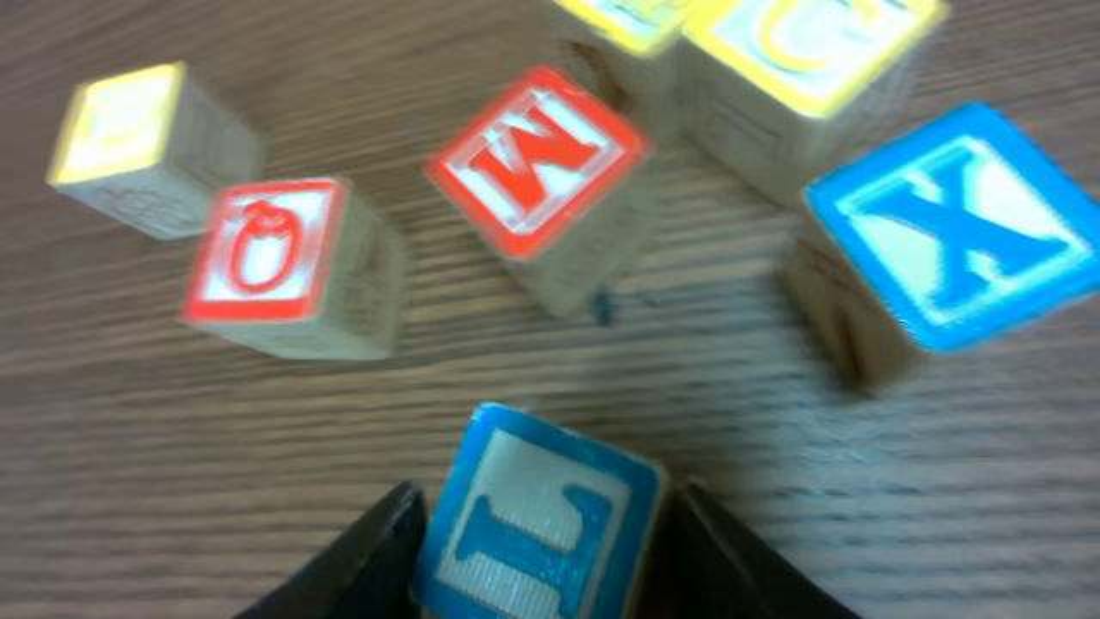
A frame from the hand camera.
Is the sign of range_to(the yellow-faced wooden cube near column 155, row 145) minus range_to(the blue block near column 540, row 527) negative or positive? positive
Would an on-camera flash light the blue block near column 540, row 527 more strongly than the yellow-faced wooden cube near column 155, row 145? yes
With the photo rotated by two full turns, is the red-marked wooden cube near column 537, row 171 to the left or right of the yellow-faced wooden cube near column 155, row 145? right
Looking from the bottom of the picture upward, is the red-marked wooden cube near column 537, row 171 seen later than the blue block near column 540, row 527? yes
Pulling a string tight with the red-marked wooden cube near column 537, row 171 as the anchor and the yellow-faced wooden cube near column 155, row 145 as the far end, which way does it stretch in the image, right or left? left
